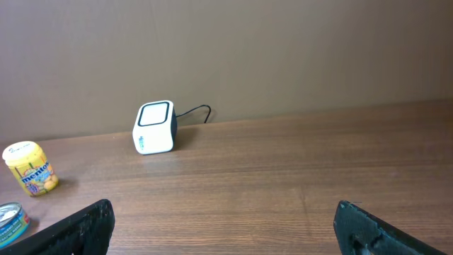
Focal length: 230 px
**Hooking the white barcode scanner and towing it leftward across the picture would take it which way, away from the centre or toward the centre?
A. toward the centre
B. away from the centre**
B

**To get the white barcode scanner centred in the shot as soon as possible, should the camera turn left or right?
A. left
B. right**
A

